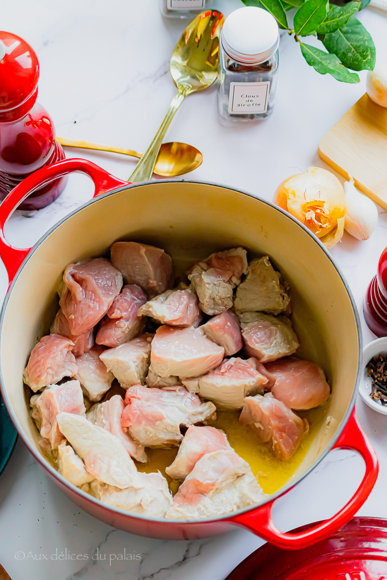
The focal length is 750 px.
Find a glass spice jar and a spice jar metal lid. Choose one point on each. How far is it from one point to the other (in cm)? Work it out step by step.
Glass spice jar: pixel (248, 65), depth ≈ 57.4 cm
Spice jar metal lid: pixel (249, 34), depth ≈ 55.5 cm
Gap in the image plane ≈ 1.7 cm
Depth gap = 57.4 − 55.5 = 1.9 cm
Total distance = √(gap in the image plane² + depth gap²) = √(1.7² + 1.9²) = 2.5 cm
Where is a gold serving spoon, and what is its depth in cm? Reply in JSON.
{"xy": [187, 77], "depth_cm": 62.9}
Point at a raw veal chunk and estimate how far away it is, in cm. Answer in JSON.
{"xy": [215, 487], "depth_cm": 50.5}
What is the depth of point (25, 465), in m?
0.550
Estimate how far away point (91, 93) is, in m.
0.633
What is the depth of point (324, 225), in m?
0.575
